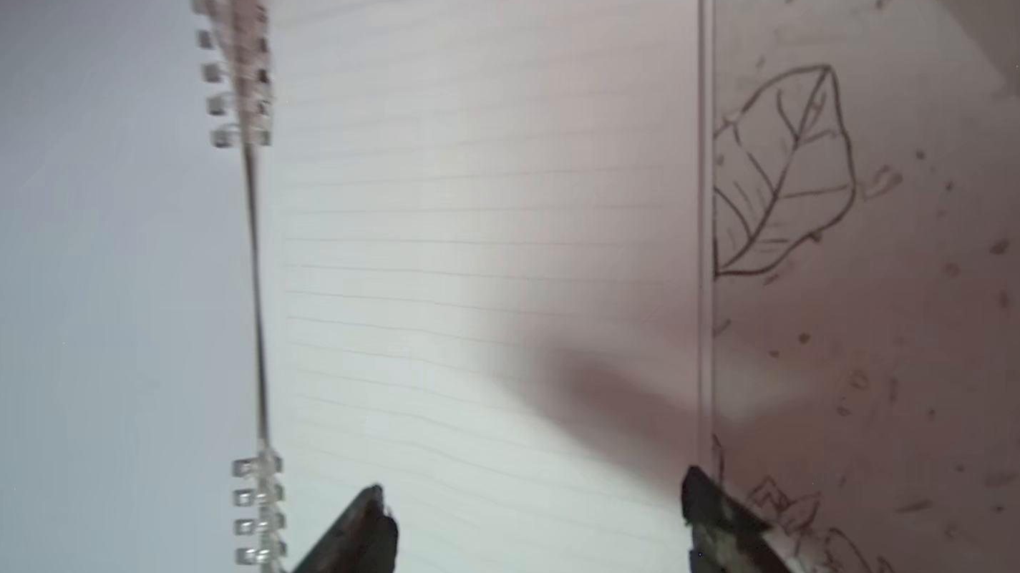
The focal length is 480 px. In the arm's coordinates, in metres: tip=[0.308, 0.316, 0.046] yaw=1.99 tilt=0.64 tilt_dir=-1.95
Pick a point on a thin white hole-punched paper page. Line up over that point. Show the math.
Thin white hole-punched paper page: at (479, 188)
Where the gripper would land: (593, 456)
Offset right in the image ≈ -0.032 m
Offset up in the image ≈ 0.063 m
Image right, in the arm's axes = (cos(yaw), sin(yaw)) = (cos(1.99), sin(1.99)) = (-0.407, 0.913)
Image up, in the arm's axes = (-sin(yaw), cos(yaw)) = (-0.913, -0.407)
Move = offset right × image right + offset up × image up = -0.032 × (-0.407, 0.913) + 0.063 × (-0.913, -0.407) = (-0.044, -0.055) m
Goal = tip + move = (0.308, 0.316) + (-0.044, -0.055) = (0.264, 0.261) m
Length of the move = √((-0.044)² + (-0.055)²) = 0.070 m
Lined up already (within 0.02 m)? 0.070 ≥ 0.02, so no
